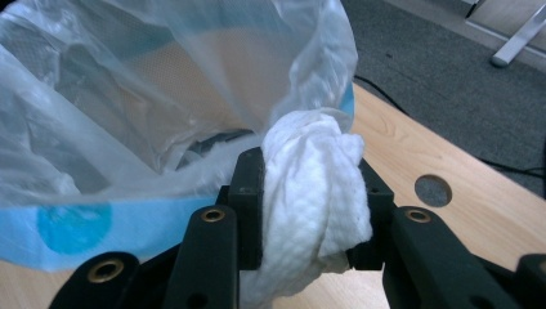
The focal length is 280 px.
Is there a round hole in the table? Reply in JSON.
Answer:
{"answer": "yes"}
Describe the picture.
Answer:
A black gripper holds a crumpled white cloth or paper towel beside a blue-and-white bin lined with a clear plastic bag on a light wooden table.
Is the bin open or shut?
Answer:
open
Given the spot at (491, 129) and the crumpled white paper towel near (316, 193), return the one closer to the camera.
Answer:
the crumpled white paper towel near (316, 193)
